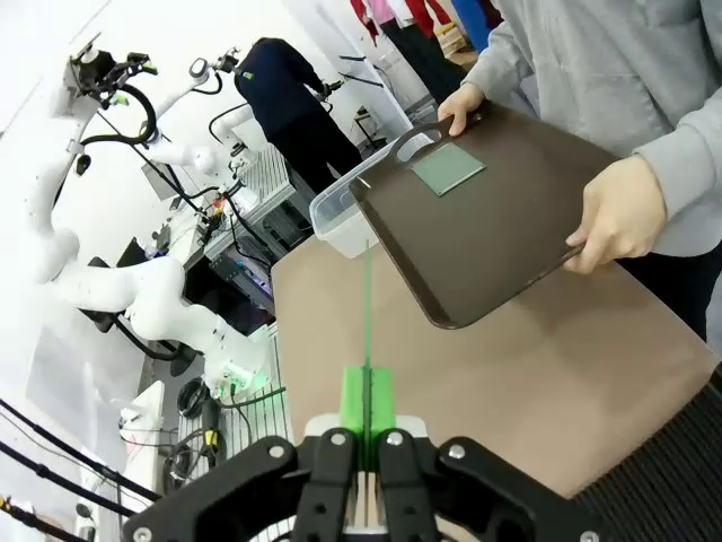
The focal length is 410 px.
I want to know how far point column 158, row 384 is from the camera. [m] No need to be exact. 1.3
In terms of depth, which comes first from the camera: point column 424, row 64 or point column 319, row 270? point column 319, row 270
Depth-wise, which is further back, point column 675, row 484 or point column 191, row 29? point column 191, row 29
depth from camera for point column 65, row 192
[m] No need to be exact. 2.7
